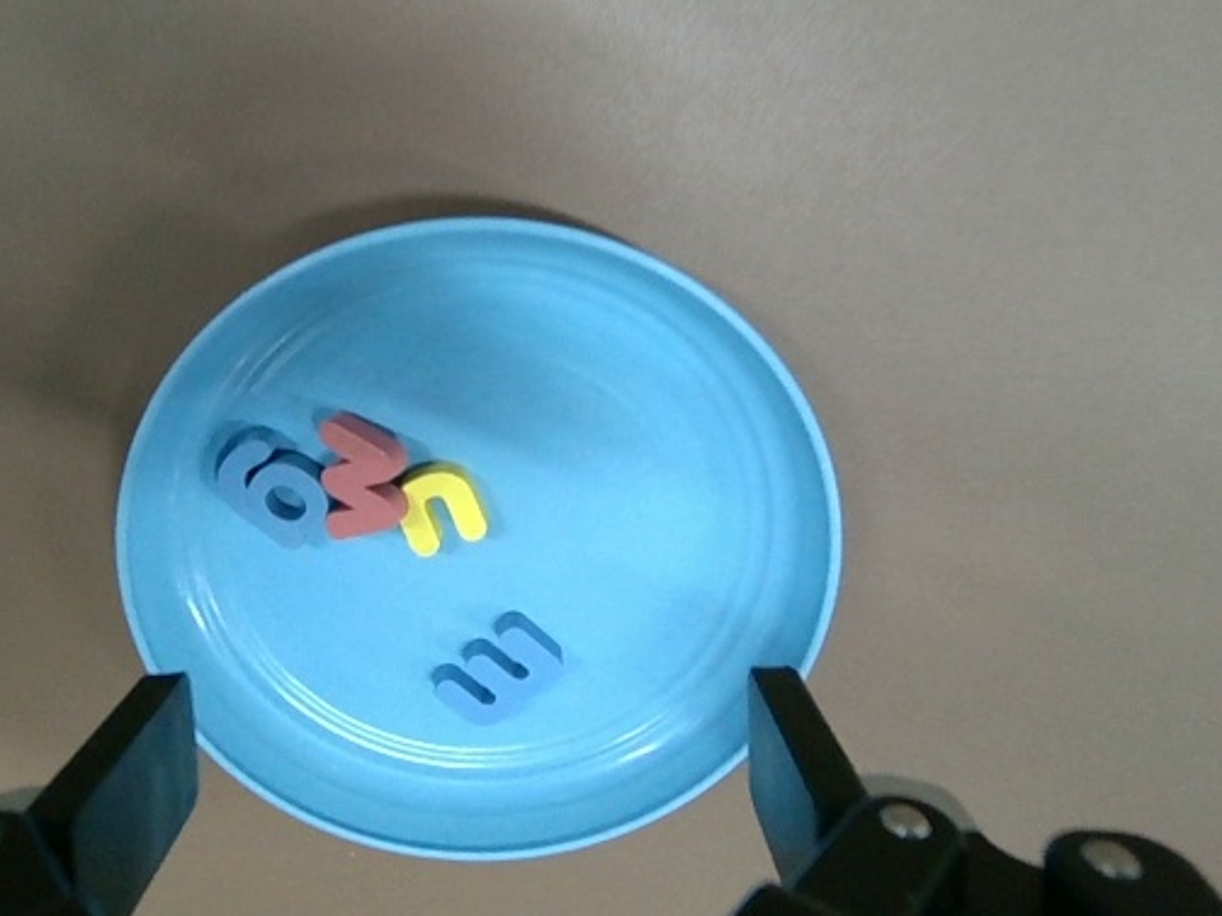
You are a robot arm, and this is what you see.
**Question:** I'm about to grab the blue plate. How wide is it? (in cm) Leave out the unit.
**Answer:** 19.5

